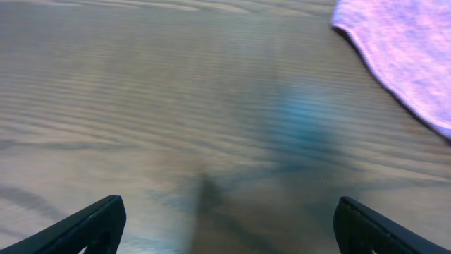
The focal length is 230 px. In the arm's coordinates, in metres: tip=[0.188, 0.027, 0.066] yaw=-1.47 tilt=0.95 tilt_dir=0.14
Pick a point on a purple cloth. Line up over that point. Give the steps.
Purple cloth: pixel (397, 29)
Going straight down, the gripper lands at: (231, 225)
Error right in the picture ≈ 0.177 m
Error up in the picture ≈ 0.194 m
Picture right, in the arm's axes = (cos(yaw), sin(yaw)) = (cos(-1.47), sin(-1.47)) = (0.101, -0.995)
Picture up, in the arm's axes = (-sin(yaw), cos(yaw)) = (0.995, 0.101)
Move = error right · picture right + error up · picture up = 0.177 · (0.101, -0.995) + 0.194 · (0.995, 0.101) = (0.211, -0.157) m
New position = tip + move = (0.188, 0.027) + (0.211, -0.157) = (0.399, -0.130) m
Distance to move = √(0.211² + (-0.157)²) = 0.263 m
Lined up before the move (within 0.02 m)? 0.263 ≥ 0.02, so no
